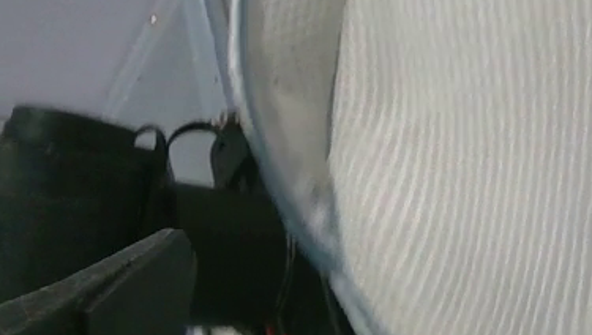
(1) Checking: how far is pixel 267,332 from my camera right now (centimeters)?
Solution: 30.9
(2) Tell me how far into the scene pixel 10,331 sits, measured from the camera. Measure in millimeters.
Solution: 96
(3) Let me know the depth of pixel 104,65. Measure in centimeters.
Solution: 60.3
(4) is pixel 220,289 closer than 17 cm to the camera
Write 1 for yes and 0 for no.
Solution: 0
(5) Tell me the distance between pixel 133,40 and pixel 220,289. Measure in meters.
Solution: 0.353
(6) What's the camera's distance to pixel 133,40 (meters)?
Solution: 0.586
